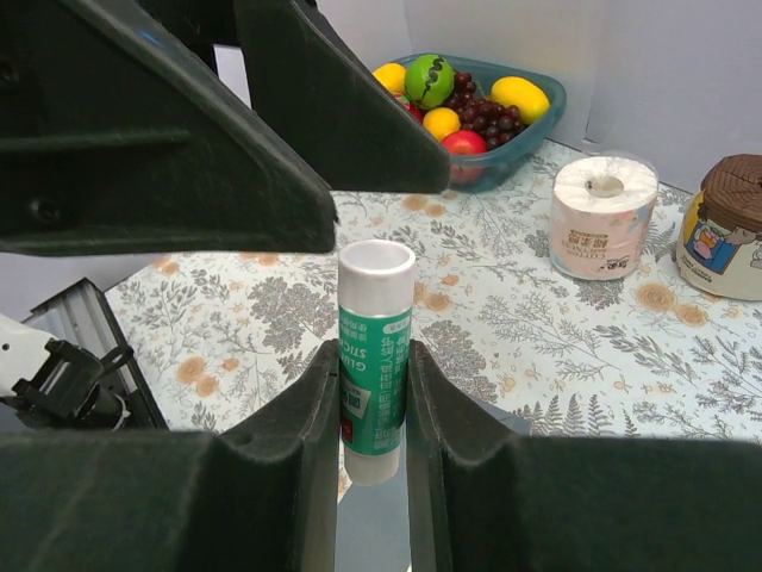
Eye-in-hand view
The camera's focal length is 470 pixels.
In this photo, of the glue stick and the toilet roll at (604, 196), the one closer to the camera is the glue stick.
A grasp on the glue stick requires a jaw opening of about 17mm.
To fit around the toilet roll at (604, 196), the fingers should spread 102mm.
